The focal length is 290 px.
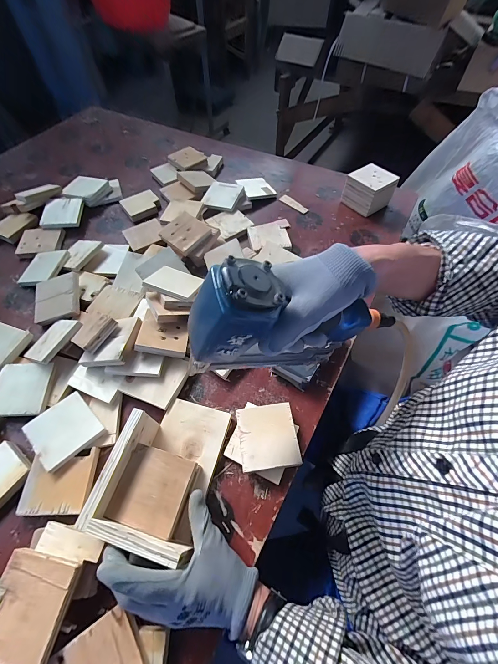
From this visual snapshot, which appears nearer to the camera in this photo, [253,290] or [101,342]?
[253,290]

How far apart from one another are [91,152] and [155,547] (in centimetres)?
103.3

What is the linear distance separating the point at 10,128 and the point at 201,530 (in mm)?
1991

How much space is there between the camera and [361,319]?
330 mm

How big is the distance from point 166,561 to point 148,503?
7.1 cm

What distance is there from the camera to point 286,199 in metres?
0.79

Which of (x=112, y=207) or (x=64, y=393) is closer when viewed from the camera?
(x=64, y=393)

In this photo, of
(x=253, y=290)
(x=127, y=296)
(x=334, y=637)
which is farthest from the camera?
(x=127, y=296)

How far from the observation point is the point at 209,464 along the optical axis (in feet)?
1.41

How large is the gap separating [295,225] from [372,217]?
7.96 inches

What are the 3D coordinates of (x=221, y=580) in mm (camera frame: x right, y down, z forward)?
(-30, 271, 321)

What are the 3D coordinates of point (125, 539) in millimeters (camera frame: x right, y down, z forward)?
(-136, 228, 323)

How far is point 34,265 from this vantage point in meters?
0.63

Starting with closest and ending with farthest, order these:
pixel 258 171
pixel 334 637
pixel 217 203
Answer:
1. pixel 334 637
2. pixel 217 203
3. pixel 258 171

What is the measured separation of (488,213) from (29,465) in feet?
4.37

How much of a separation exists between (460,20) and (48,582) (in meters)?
2.05

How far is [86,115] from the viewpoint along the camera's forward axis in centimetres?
97.5

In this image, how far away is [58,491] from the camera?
1.358ft

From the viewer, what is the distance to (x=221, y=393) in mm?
505

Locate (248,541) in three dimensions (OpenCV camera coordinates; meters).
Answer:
(-0.001, 0.279, 0.392)

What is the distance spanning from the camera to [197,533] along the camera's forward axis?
1.131 feet

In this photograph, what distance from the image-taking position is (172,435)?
45.4 cm

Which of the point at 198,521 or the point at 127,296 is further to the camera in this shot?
the point at 127,296
